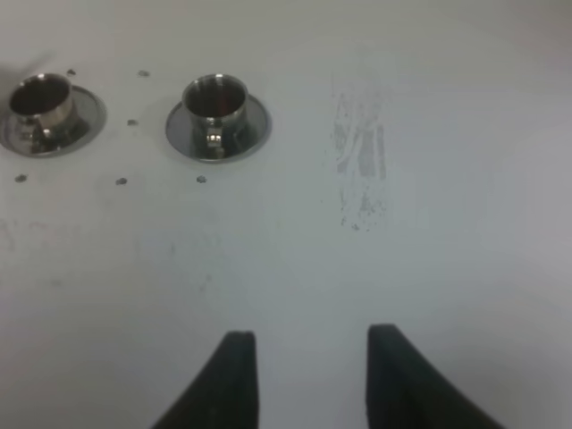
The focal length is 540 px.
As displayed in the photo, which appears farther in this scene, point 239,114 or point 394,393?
point 239,114

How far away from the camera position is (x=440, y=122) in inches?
19.93

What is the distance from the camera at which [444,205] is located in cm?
44.6

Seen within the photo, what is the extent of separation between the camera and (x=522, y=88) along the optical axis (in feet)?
1.747

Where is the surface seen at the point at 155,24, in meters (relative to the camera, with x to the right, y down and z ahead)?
(-0.147, -0.220, 0.618)

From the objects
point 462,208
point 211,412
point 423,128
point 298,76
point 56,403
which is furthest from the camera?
point 298,76

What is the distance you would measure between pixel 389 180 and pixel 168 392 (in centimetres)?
24.7

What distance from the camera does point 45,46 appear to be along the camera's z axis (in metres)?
0.596

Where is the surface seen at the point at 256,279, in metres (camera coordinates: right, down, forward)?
(-0.021, 0.046, 0.407)

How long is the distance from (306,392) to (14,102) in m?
0.359

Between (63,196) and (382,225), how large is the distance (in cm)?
27.0

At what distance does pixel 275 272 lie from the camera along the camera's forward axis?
0.411 metres

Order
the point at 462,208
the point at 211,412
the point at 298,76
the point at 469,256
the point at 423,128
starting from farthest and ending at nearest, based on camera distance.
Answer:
the point at 298,76 → the point at 423,128 → the point at 462,208 → the point at 469,256 → the point at 211,412

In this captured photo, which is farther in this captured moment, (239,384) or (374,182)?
(374,182)

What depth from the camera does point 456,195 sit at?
1.483ft

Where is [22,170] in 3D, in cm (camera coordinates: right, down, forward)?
(-23.2, -4.3, 48.2)

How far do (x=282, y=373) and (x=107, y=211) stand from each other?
8.02 inches

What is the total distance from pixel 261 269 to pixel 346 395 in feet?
0.371

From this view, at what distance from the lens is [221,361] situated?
0.324 ft

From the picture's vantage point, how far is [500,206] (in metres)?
0.444

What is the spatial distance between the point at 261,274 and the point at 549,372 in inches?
8.15

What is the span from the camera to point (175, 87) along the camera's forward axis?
0.548 meters

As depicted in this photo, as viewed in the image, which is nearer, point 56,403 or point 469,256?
point 56,403
